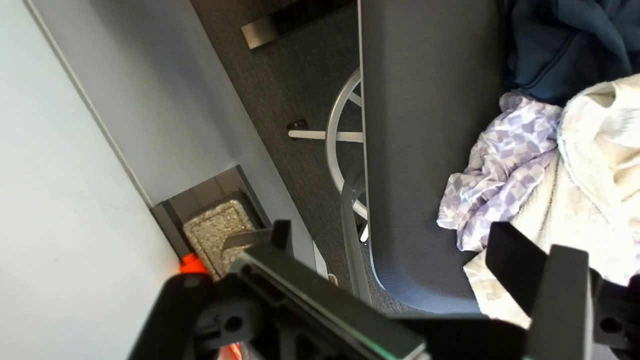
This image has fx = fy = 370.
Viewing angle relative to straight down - 11°
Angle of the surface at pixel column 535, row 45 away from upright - 72°
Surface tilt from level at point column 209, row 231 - 2°
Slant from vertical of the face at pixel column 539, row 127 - 73°
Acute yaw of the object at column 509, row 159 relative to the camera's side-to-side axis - 63°
